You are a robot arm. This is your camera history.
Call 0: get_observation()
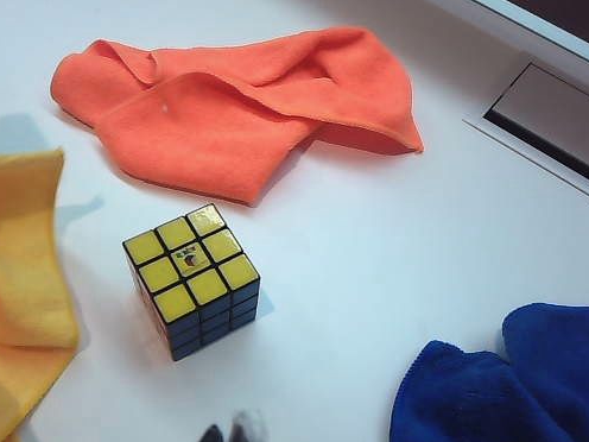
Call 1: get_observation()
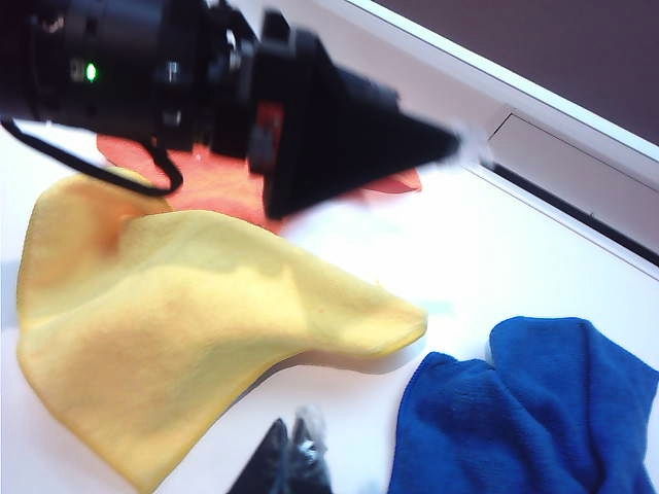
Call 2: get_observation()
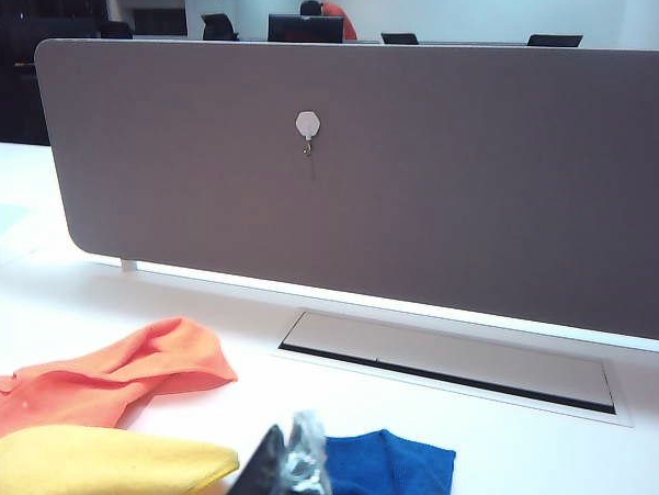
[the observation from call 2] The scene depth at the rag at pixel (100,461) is 0.363 m.
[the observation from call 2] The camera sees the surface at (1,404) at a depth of 0.480 m.
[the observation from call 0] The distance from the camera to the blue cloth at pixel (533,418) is 0.281 m.
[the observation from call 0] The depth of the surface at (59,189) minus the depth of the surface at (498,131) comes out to -0.077 m.
